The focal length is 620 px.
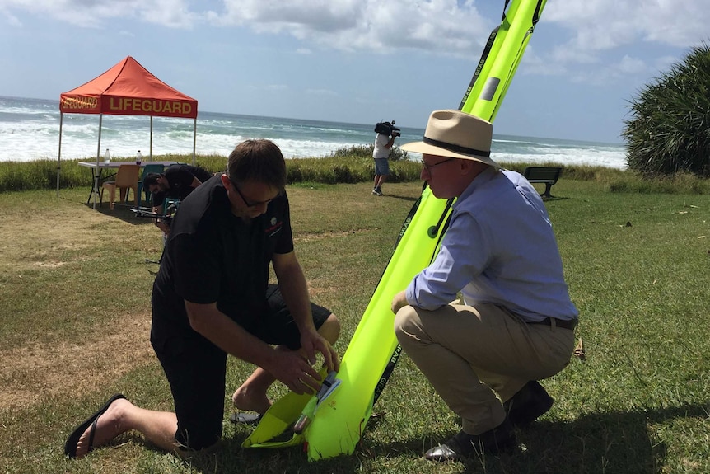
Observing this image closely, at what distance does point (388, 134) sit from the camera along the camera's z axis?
17266 millimetres

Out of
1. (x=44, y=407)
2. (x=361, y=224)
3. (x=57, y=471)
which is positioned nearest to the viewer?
(x=57, y=471)

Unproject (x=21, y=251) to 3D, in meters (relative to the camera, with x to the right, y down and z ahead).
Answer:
(-5.06, 0.23, 9.48)

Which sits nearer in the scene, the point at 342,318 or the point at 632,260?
the point at 342,318

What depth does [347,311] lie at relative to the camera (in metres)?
6.06

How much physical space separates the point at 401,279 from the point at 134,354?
3.00 m

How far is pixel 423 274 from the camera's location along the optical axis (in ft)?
8.86

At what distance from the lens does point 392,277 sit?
12.0ft

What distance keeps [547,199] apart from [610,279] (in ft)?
32.7

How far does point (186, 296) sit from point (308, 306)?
2.35 feet

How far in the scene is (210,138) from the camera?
182 feet

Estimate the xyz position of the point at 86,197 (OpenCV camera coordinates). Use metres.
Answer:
(-6.49, -0.96, 15.10)

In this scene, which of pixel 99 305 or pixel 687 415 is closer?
pixel 687 415

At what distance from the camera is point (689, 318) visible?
4547 millimetres

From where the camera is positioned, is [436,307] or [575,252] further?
[575,252]

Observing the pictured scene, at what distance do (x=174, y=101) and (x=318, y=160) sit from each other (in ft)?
27.9

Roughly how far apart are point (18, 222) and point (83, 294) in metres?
5.40

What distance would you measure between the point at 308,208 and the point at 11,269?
7.01 metres

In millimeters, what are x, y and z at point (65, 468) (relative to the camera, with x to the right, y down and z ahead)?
(-1481, 1184, 3193)

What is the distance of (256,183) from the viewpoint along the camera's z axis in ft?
9.47

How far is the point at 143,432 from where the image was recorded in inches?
134

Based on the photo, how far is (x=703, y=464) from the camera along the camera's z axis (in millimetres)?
2535

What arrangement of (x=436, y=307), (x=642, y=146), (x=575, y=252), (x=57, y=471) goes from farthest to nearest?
1. (x=642, y=146)
2. (x=575, y=252)
3. (x=57, y=471)
4. (x=436, y=307)
